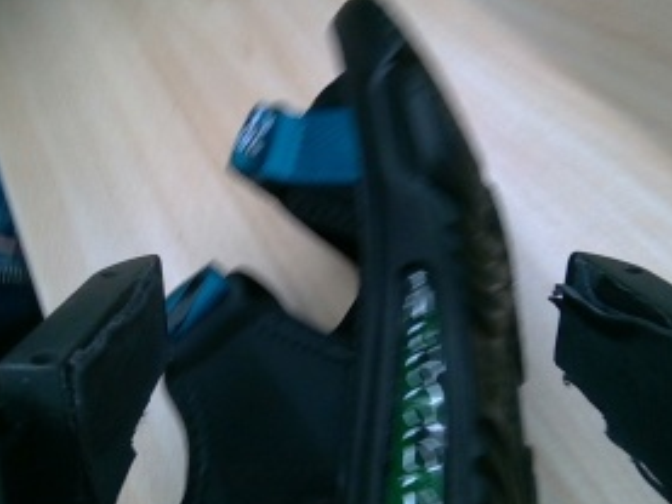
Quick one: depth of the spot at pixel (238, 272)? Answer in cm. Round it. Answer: 17 cm
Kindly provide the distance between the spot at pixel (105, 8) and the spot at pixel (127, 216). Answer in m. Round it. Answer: 0.14 m
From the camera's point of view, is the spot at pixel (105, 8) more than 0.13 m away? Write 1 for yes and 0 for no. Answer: 1
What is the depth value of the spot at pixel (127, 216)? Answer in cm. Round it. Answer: 21 cm
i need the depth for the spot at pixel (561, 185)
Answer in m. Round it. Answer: 0.20 m
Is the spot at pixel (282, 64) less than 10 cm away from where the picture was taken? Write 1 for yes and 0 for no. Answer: 0
